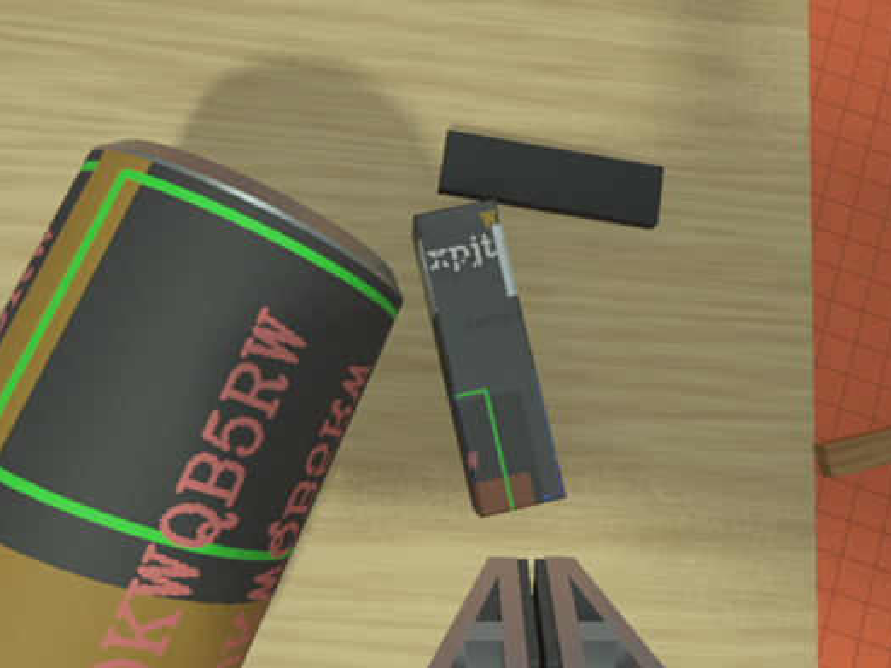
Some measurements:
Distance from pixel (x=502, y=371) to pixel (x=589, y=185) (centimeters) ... 6.4
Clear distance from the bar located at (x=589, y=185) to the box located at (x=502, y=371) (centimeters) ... 0.6
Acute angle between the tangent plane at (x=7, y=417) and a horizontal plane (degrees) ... 23
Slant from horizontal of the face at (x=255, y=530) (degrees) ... 55
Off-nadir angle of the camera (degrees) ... 9
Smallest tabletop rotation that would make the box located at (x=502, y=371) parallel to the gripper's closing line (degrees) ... 78
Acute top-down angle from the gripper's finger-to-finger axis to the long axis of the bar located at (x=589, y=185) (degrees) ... 9
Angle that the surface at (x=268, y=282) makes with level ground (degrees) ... 24
